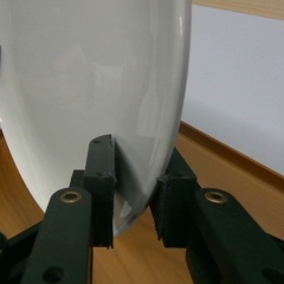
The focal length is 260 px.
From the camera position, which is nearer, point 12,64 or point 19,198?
point 12,64

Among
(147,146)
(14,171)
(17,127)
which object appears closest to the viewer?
(147,146)

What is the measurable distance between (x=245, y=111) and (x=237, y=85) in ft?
0.142

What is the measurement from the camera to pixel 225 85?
0.325 m

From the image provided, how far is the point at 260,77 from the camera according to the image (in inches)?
12.73

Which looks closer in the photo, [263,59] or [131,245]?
[131,245]

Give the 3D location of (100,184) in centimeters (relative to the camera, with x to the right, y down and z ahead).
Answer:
(-1.2, 1.2, 7.3)

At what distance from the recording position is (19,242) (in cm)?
6.0

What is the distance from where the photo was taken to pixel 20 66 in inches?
7.15

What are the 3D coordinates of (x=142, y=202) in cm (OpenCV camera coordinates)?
(0.0, 2.0, 8.5)

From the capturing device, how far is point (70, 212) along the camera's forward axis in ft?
0.203

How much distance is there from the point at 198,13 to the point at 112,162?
42.6 cm

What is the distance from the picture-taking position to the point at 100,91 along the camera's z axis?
116 mm

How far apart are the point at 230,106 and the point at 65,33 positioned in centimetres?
21.7

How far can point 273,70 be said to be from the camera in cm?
32.7

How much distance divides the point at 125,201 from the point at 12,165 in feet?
0.846

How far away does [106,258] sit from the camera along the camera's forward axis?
21.7cm
